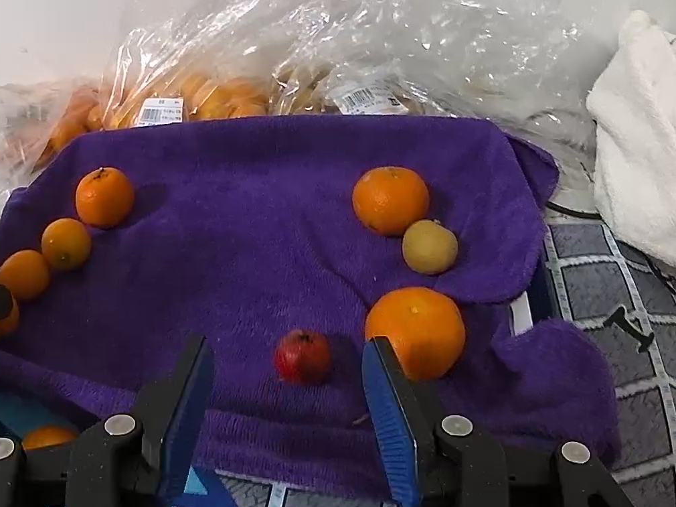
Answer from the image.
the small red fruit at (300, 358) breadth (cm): 2.3
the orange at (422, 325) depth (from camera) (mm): 147
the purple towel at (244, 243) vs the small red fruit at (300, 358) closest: small red fruit
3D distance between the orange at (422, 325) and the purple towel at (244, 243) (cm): 12.0
